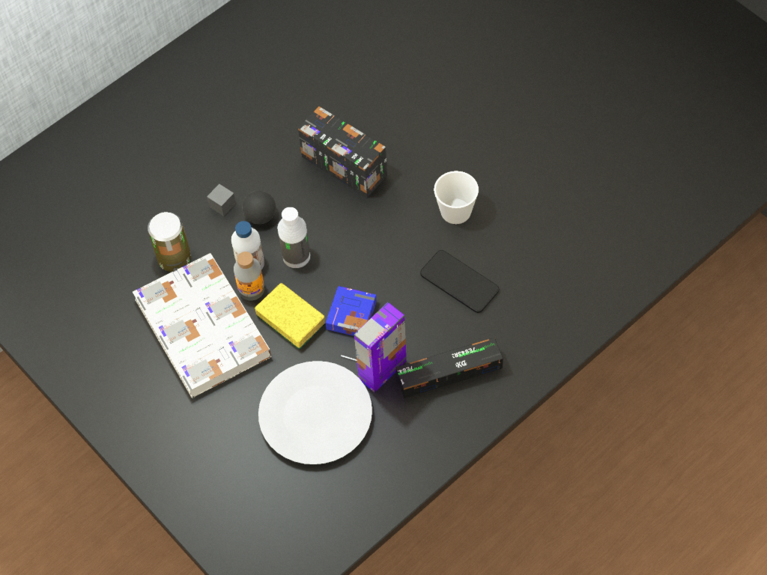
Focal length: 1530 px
Q1. the depth at the box at pixel (350, 311)?
(A) 4.4m
(B) 2.9m
A1. B

Q2. the depth at the spot at pixel (457, 266)?
(A) 3.0m
(B) 0.7m
(C) 1.4m
(D) 0.3m
A2. A

Q3. the depth at the bottle at pixel (293, 239)?
(A) 2.9m
(B) 6.3m
(C) 30.1m
(D) 13.8m
A3. A

Q4. the depth at the phone at pixel (459, 281)?
(A) 1.4m
(B) 2.9m
(C) 2.1m
A4. B

Q5. the depth at the cup at pixel (456, 196)?
(A) 7.5m
(B) 3.0m
(C) 4.8m
(D) 1.9m
A5. B

Q6. the depth at the spot at pixel (379, 370)?
(A) 4.9m
(B) 1.6m
(C) 2.8m
A6. C

